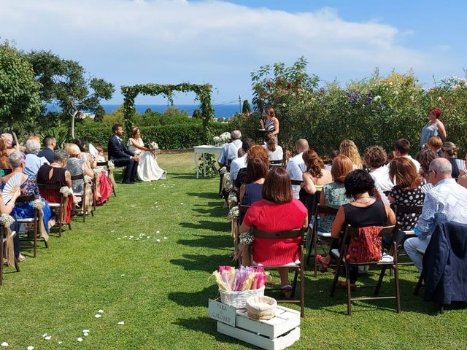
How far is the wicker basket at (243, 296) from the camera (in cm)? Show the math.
Edges: (220, 297), (264, 294)
Real size: about 37.8 cm
Size in pixels = sqrt((264 - 220)^2 + (297 - 294)^2) = 44 px
Focal length: about 510 px
Depth = focal length * real size / size in pixels = 510 * 37.8 / 44 = 438.1 cm
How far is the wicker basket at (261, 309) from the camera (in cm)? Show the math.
Edges: (245, 307), (276, 307)
Real size: about 25.6 cm
Size in pixels = 276 - 245 = 31 px
Depth = focal length * real size / size in pixels = 510 * 25.6 / 31 = 421.2 cm
